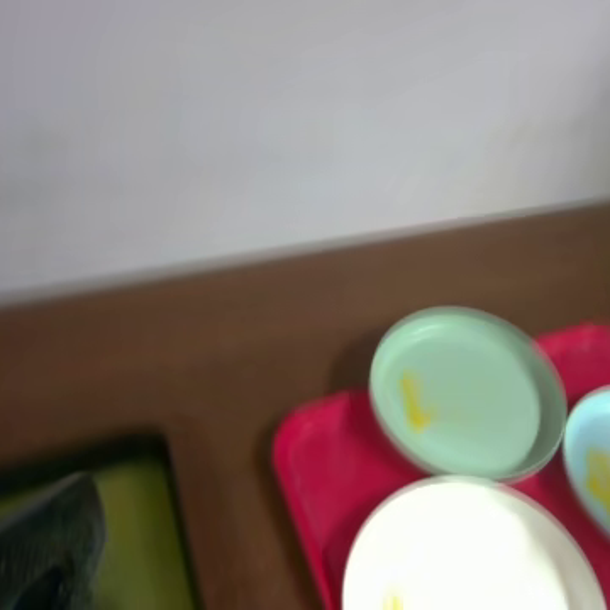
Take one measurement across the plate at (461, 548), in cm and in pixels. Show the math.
Real size ≈ 17.4 cm
Edges: (354, 543), (575, 543)
Size in the image = 575 - 354 = 221 px
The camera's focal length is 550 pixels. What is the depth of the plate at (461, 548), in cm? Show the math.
Distance from the camera = focal length × real size / size in the image = 550 × 17.4 / 221 = 43.3 cm
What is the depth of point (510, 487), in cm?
47.7
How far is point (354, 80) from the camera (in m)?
0.58
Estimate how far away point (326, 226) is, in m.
0.69
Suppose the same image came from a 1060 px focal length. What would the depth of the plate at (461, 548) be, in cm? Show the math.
Distance from the camera = focal length × real size / size in the image = 1060 × 17.4 / 221 = 83.5 cm
